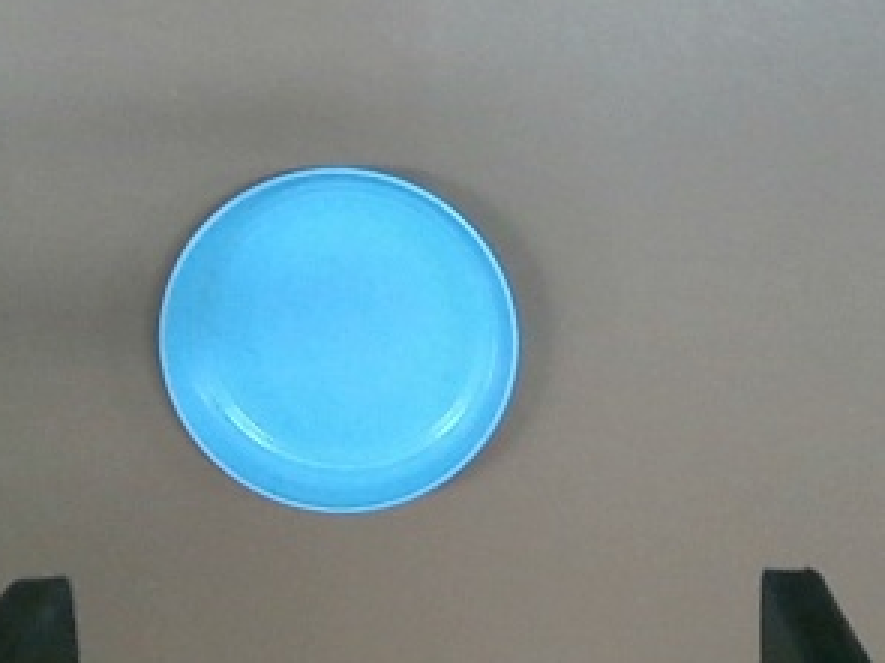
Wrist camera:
Give me the width of the plate, please. Tell me briefly.

Just about 19.9 cm.

How far off is the plate from whoever took this picture? Tell me briefly.

Looks like 65.8 cm.

